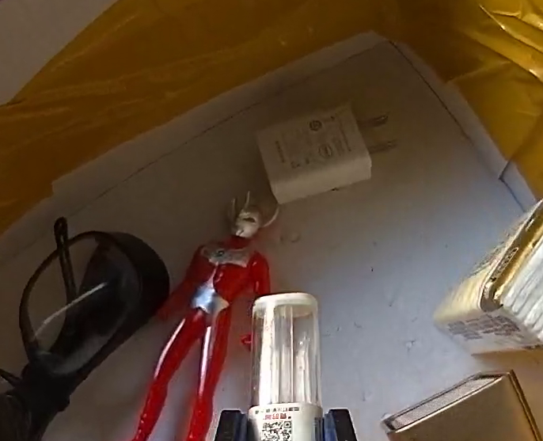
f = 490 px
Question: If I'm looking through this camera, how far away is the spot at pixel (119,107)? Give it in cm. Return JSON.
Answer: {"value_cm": 18.9}

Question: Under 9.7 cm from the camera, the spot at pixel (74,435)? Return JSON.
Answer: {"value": false}

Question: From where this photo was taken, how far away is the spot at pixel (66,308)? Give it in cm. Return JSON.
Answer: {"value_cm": 19.9}

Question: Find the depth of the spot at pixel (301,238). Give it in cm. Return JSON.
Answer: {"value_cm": 20.5}

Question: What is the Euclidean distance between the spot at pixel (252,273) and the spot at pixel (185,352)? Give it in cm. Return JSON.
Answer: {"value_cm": 4.1}

